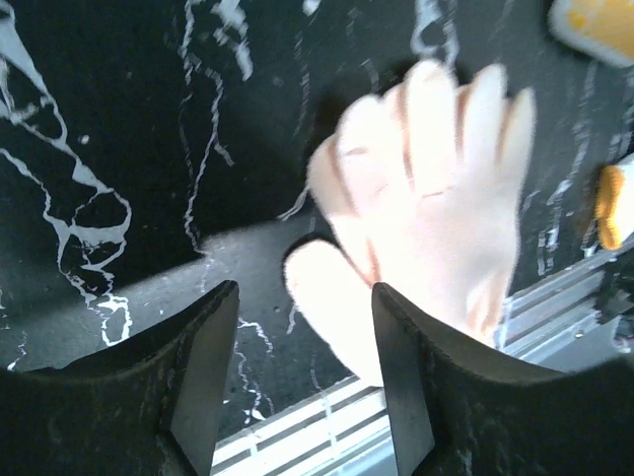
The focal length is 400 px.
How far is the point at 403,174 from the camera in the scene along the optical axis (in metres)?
0.179

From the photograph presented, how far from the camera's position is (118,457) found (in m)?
0.062

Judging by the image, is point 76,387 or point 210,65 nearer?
point 76,387

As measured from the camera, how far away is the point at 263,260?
17.7 cm

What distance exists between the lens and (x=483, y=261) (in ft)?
0.745

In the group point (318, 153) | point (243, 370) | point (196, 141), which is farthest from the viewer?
point (243, 370)

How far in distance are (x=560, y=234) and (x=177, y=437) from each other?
0.307 m

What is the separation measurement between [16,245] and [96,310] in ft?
0.119

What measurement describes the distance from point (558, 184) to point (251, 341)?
0.228 m

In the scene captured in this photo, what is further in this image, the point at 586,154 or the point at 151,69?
the point at 586,154

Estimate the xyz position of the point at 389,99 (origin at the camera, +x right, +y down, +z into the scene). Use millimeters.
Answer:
(30, -58, 169)

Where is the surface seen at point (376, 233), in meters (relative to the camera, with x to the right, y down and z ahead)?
(0.028, -0.002, 0.185)

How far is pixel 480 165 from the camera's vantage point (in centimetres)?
20.2

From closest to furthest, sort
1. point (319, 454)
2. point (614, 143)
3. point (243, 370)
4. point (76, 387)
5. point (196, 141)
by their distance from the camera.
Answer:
point (76, 387), point (196, 141), point (243, 370), point (319, 454), point (614, 143)

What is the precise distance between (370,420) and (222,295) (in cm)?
19.4

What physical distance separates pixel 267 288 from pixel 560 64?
0.673ft

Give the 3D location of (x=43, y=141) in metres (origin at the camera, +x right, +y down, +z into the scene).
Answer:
(-0.085, -0.030, 0.120)

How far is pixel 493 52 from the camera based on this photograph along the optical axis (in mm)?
197

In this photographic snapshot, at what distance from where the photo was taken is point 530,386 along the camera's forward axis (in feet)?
0.146

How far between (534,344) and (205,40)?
355 millimetres

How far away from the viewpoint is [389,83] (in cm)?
17.4

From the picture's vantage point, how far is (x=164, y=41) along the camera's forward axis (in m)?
0.126
